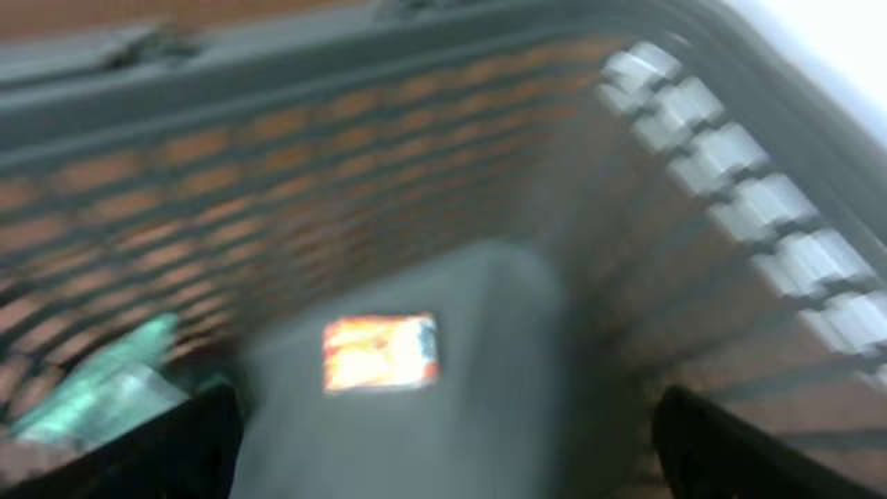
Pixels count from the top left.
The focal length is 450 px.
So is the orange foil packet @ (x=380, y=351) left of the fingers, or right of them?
Left

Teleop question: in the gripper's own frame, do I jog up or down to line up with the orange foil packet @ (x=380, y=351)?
Down

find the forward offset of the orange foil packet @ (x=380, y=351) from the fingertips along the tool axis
20.2 cm

